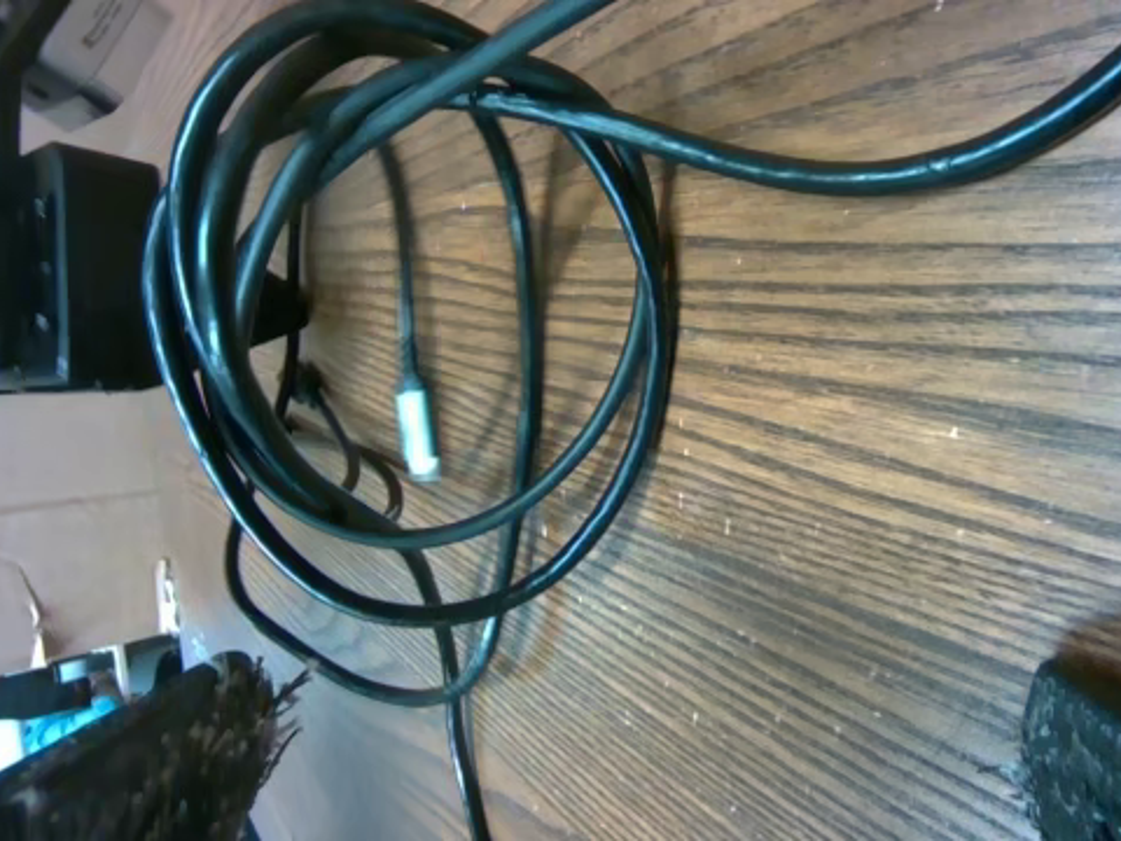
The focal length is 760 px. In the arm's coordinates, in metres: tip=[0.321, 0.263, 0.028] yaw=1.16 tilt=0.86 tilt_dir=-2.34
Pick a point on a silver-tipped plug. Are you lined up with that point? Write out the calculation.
Silver-tipped plug: at (414, 426)
Where the gripper would land if it went straight down: (841, 609)
Gap right in the image ≈ -0.149 m
Gap up in the image ≈ 0.010 m
Image right, in the arm's axes = (cos(yaw), sin(yaw)) = (cos(1.16), sin(1.16)) = (0.399, 0.917)
Image up, in the arm's axes = (-sin(yaw), cos(yaw)) = (-0.917, 0.399)
Move = gap right · image right + gap up · image up = -0.149 · (0.399, 0.917) + 0.010 · (-0.917, 0.399) = (-0.069, -0.133) m
Target = tip + move = (0.321, 0.263) + (-0.069, -0.133) = (0.252, 0.130) m
Length of the move = √((-0.069)² + (-0.133)²) = 0.150 m
Lined up (within 0.02 m)? 0.150 ≥ 0.02, so no
